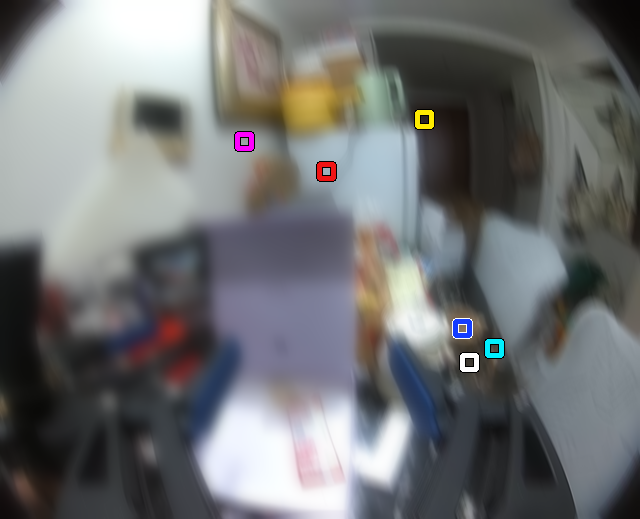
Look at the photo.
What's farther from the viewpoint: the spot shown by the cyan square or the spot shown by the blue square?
spot shown by the blue square
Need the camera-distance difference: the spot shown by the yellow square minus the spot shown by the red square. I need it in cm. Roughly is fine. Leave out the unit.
191
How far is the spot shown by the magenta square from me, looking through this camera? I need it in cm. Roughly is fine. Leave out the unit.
76
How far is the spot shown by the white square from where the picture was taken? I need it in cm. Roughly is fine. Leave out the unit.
28
